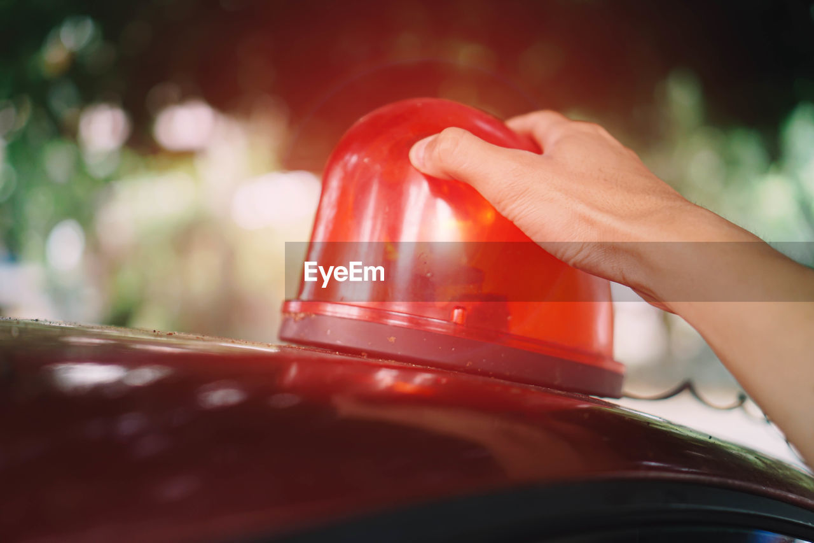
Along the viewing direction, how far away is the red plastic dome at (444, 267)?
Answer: 30.7 centimetres.
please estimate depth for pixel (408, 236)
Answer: 30.8 centimetres.
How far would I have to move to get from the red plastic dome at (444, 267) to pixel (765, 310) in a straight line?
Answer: 13.1 centimetres.
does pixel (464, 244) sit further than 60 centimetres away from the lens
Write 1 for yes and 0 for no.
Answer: 0
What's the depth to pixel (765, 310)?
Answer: 26.7 centimetres.
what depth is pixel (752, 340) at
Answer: 27.1 centimetres.
